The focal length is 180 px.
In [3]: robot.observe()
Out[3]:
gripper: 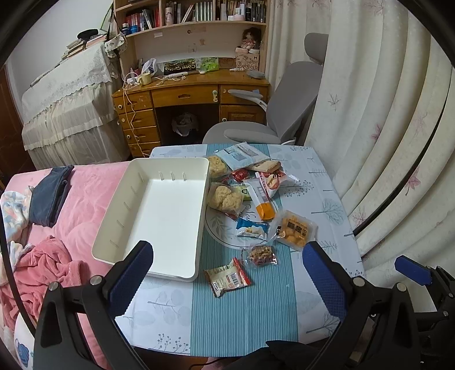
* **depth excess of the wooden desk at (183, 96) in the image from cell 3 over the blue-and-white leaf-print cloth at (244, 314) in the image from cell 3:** 0.84 m
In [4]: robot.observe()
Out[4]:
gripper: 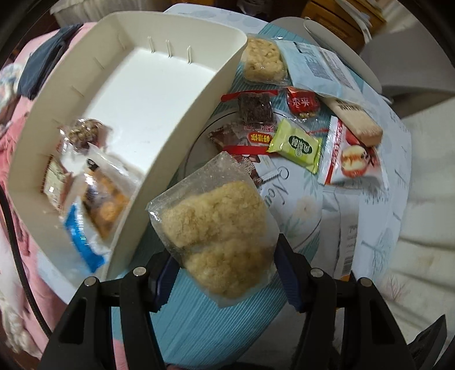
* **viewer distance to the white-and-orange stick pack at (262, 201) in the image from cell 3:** 0.47 m
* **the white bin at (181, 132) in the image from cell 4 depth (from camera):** 0.14 m
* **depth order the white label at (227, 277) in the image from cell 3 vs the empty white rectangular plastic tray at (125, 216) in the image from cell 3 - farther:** the empty white rectangular plastic tray
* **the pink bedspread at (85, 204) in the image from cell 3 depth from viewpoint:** 0.63 m
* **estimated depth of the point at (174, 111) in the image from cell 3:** 1.65 m
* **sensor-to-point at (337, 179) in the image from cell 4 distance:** 0.20 m
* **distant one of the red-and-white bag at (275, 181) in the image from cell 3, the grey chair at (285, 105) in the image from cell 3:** the grey chair
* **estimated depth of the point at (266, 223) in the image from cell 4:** 0.10 m
